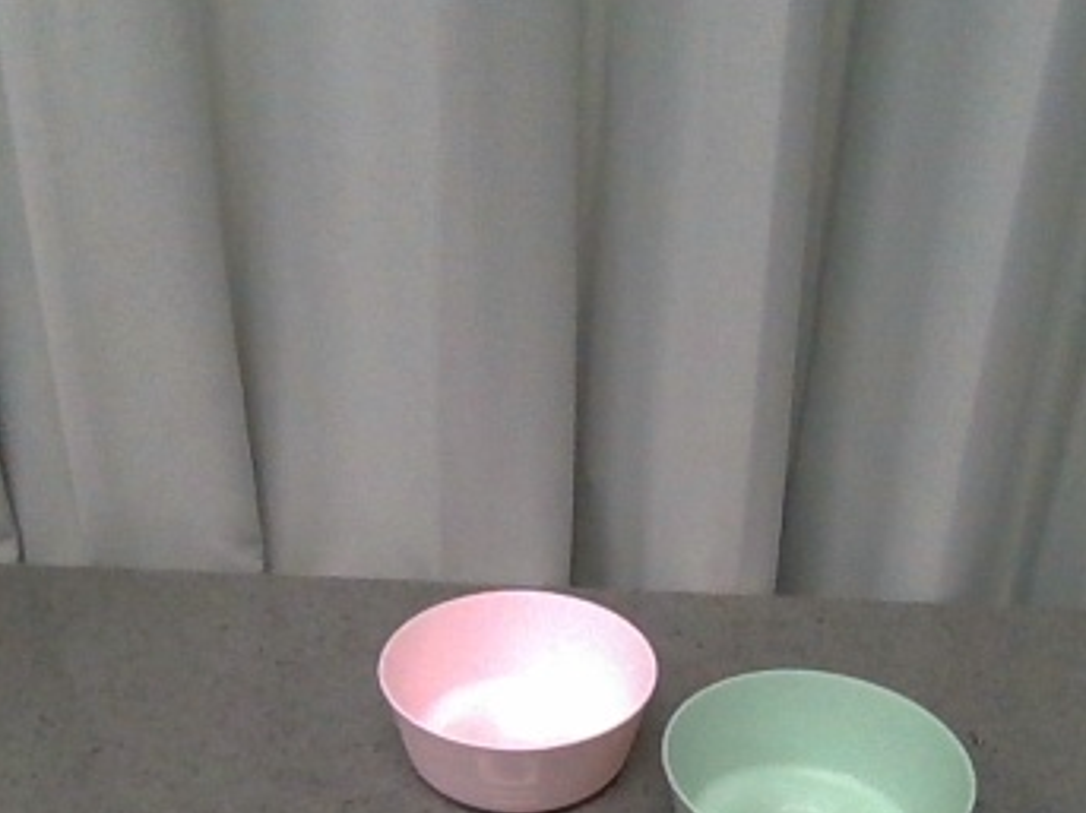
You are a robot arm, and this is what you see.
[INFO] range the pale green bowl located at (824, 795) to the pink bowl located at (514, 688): 15.4 centimetres.
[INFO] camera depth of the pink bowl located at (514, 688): 60.5 centimetres.
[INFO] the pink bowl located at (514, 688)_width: 11.5 centimetres.
